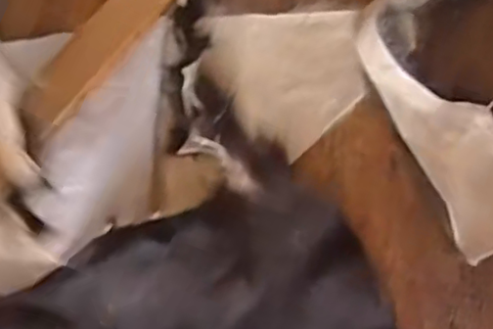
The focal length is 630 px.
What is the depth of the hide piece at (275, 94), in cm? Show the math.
Edges: (182, 90), (367, 90)
Actual span ≈ 14.6 cm
Apparent span = 367 − 182 = 185 px
Depth = focal length × actual span / apparent span = 630 × 14.6 / 185 = 49.7 cm
